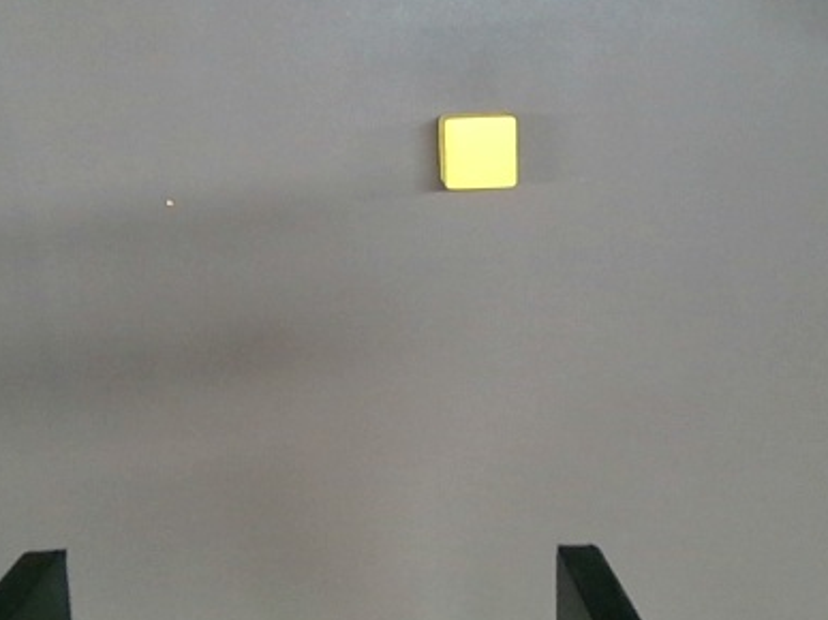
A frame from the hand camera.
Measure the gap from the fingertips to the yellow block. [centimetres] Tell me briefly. approx 44 centimetres
